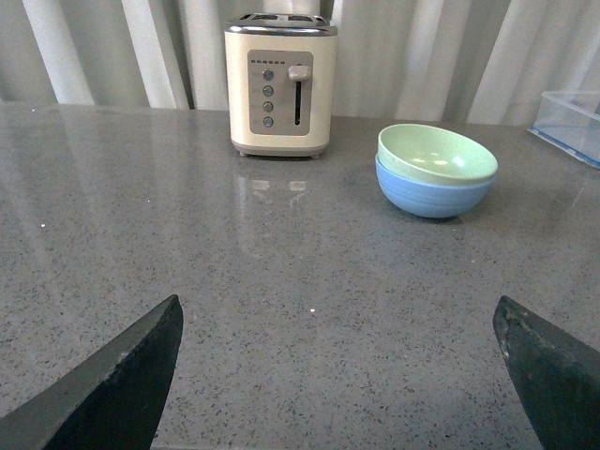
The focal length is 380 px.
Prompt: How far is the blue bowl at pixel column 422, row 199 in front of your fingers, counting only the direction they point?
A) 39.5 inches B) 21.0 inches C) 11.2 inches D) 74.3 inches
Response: C

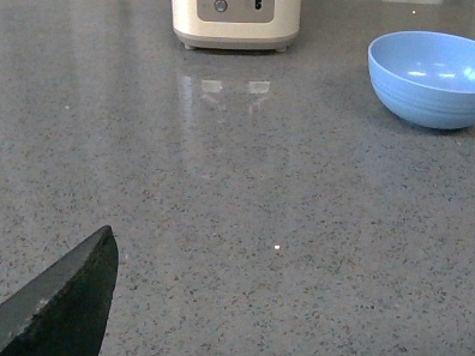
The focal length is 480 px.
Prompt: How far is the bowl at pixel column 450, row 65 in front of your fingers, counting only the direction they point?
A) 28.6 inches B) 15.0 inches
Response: B

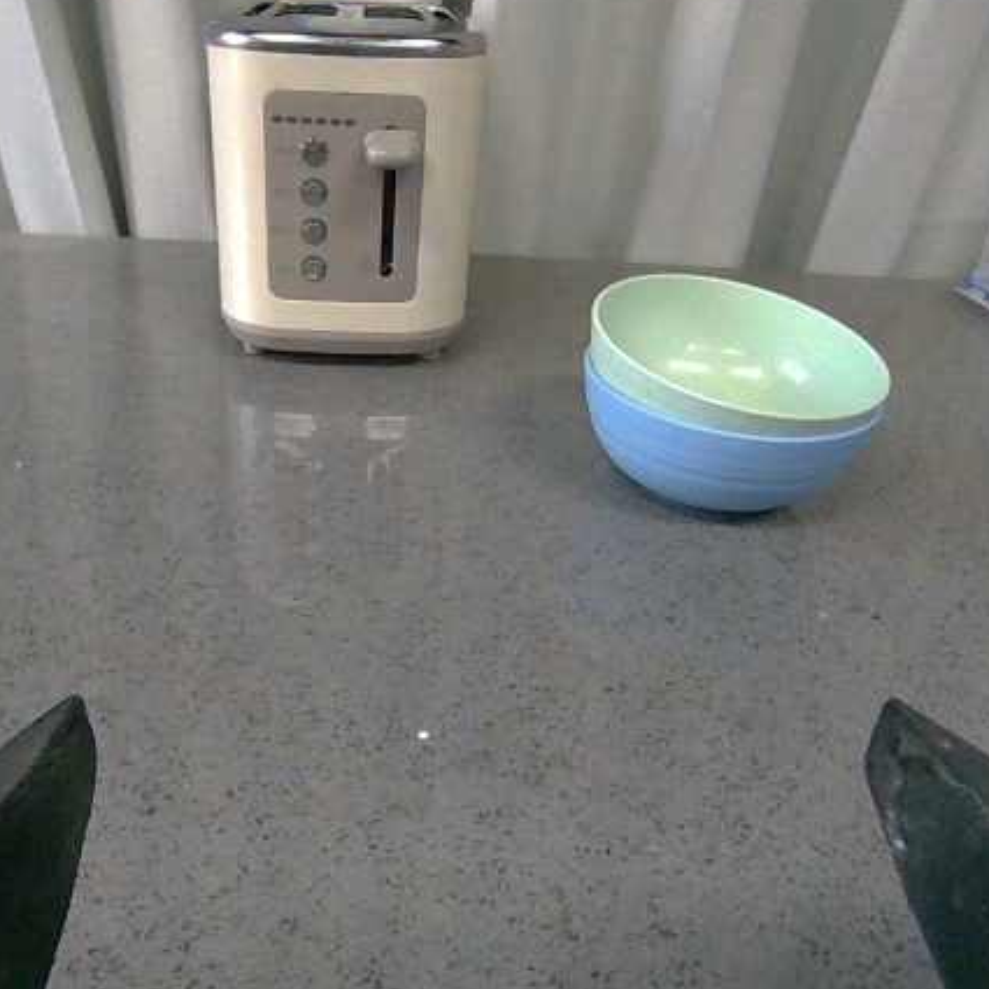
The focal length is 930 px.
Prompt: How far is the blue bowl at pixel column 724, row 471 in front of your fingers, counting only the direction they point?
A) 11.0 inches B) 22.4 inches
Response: A

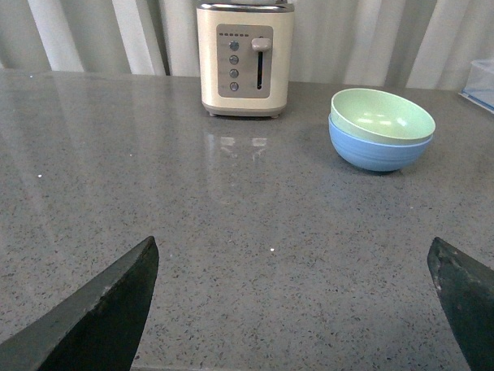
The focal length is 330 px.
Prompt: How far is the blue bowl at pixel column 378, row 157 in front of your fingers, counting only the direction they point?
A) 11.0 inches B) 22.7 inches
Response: A

